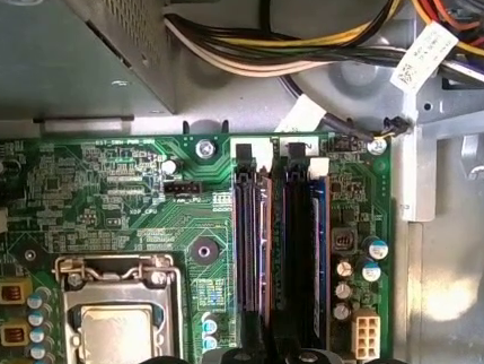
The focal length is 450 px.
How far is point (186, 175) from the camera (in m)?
0.189
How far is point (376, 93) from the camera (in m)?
0.197
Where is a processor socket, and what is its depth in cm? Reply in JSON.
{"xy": [122, 300], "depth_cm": 18.9}
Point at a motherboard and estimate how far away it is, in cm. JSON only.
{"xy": [42, 266], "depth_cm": 19.1}
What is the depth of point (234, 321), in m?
0.194
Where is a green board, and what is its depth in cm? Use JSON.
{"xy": [77, 196], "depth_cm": 18.9}
